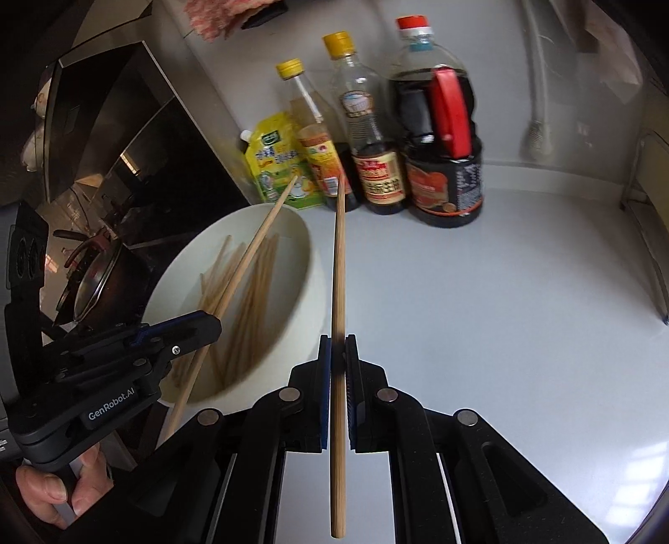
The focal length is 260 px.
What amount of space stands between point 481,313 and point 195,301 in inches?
15.60

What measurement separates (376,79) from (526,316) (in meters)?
0.300

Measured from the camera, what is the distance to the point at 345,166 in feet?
1.097

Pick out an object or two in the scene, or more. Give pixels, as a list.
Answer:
- pan (92,276)
- bowl (310,259)

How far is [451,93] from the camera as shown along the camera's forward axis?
17.0cm

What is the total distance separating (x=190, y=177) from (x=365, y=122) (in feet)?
1.138

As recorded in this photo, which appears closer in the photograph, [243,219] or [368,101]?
[368,101]

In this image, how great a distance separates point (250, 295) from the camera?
323 mm

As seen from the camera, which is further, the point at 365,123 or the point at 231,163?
the point at 231,163

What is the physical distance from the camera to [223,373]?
0.269m

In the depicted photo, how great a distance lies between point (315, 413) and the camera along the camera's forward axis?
2.94 inches

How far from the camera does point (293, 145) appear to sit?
374 millimetres

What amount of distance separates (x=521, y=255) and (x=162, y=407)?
53.8cm

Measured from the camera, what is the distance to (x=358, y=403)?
76 mm

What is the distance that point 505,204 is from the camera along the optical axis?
0.299 meters

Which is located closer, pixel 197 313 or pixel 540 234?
pixel 197 313

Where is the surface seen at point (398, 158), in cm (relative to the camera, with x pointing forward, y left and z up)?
(29.2, -7.9, 16.0)

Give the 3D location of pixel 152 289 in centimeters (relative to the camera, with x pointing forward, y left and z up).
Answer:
(40.7, 35.6, -0.9)
